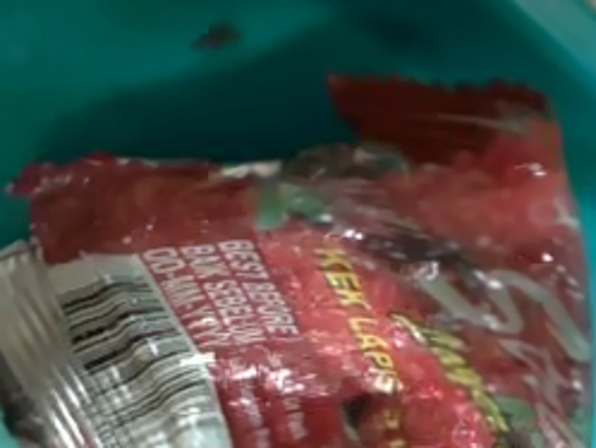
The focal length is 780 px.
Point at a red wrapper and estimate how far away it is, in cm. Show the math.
Pixel: (314, 401)
Endpoints: (59, 368), (590, 374)
Apparent span = sqrt((590 - 59)^2 + (374 - 368)^2) = 531 px
True span: about 5.2 cm
Distance = focal length * true span / apparent span = 780 * 5.2 / 531 = 7.6 cm
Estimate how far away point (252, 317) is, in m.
0.072
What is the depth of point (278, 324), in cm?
7.1
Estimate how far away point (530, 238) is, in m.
0.075
